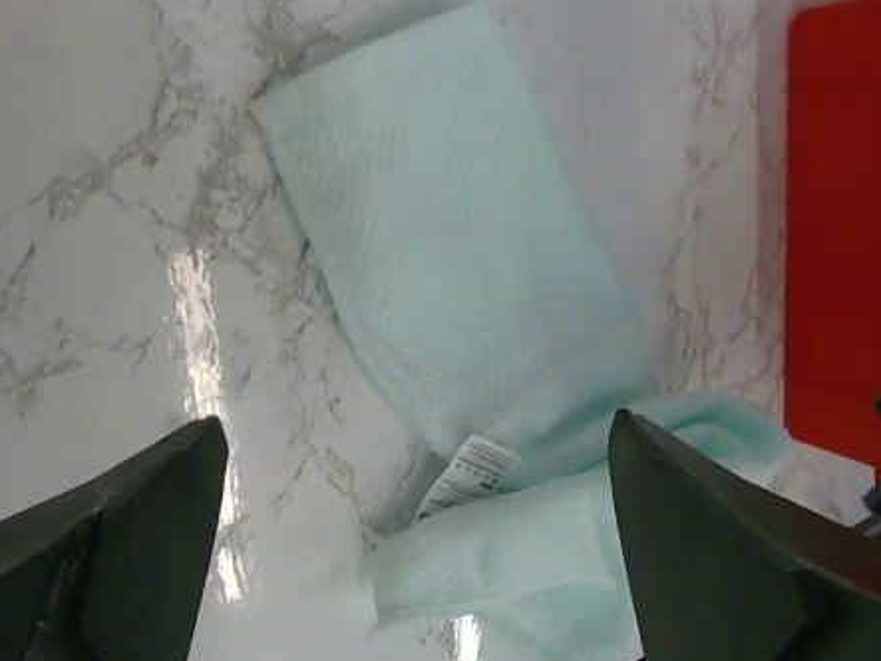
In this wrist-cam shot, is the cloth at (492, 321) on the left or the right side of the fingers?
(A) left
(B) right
(B) right
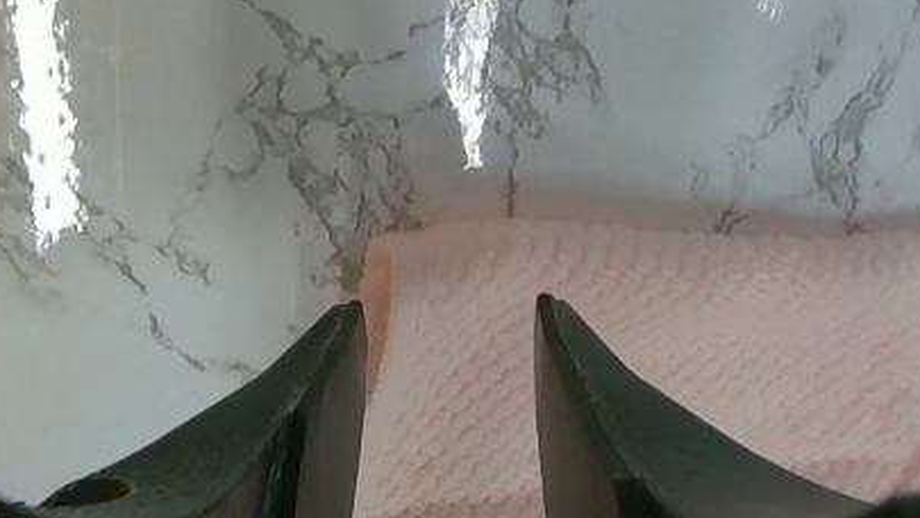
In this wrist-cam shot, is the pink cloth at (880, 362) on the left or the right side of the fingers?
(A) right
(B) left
(A) right
